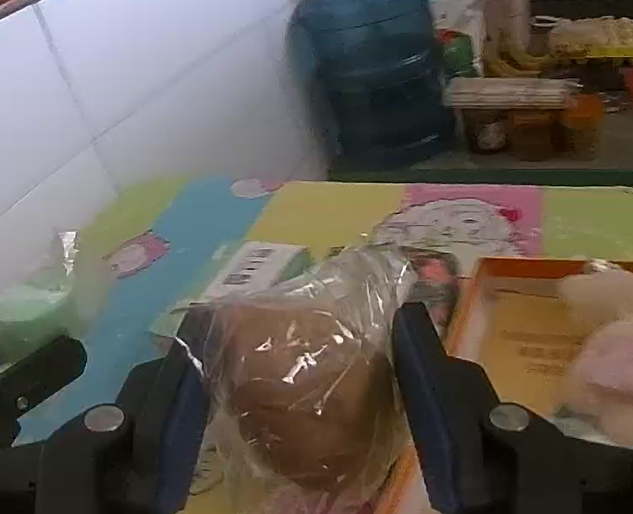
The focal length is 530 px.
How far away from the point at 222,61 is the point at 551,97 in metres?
0.595

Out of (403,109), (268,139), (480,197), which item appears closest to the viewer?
(480,197)

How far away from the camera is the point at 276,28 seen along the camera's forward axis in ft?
3.047

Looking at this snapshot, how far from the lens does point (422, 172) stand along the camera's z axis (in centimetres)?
104.8

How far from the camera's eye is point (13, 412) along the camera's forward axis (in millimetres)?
163

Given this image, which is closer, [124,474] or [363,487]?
[124,474]

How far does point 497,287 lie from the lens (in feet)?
1.063

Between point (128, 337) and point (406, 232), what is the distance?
237 millimetres

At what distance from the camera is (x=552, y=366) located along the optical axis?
276 millimetres

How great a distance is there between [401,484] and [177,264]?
0.311 m

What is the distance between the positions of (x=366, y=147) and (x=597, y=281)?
2.905ft

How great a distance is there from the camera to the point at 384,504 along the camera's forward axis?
0.700ft

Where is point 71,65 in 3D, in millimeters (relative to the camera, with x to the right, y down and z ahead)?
(-298, -223, 560)

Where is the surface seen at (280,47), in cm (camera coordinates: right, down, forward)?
(-6.8, -39.7, 95.2)

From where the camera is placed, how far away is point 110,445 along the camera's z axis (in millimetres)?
74

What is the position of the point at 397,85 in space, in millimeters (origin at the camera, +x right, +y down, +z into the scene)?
(160, -332, 990)

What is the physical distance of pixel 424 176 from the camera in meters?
1.048

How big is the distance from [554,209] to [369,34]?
2.231ft

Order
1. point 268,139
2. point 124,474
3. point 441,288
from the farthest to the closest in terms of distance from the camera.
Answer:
point 268,139 > point 441,288 > point 124,474

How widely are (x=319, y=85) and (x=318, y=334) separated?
3.448ft

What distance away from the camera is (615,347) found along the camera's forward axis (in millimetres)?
220

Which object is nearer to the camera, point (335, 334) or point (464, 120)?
point (335, 334)
